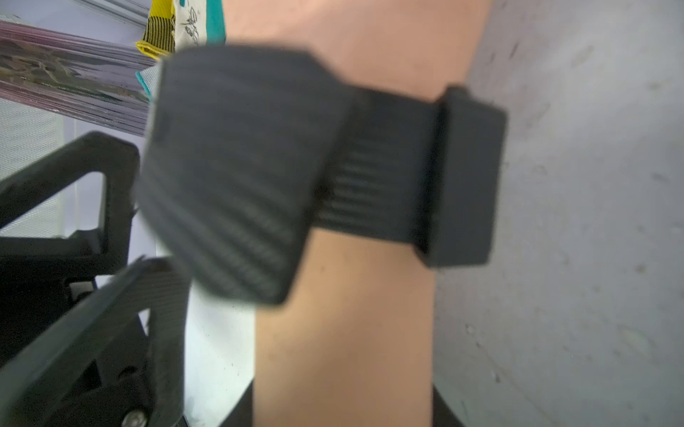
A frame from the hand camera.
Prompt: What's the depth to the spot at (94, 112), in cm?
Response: 27.4 cm

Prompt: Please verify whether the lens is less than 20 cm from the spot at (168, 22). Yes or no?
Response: no

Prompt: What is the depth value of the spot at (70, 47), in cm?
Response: 25.0 cm

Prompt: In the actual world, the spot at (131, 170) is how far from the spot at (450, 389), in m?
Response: 0.149 m

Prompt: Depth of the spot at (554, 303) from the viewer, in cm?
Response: 6.6 cm

